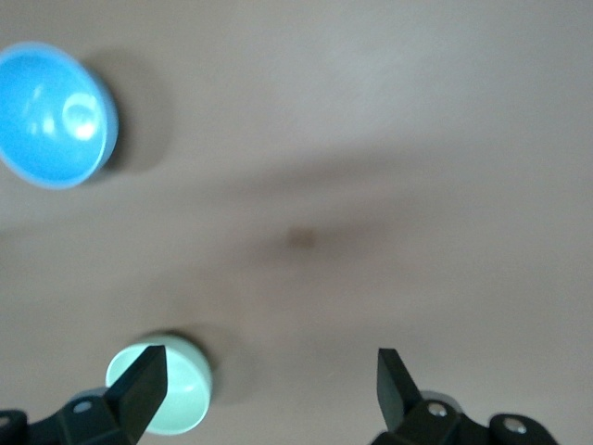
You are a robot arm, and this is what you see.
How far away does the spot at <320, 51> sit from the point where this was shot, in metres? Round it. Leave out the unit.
0.36
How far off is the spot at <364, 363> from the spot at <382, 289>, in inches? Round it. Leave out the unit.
4
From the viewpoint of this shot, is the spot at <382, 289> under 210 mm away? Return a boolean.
false
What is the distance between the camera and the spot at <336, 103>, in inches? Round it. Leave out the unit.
15
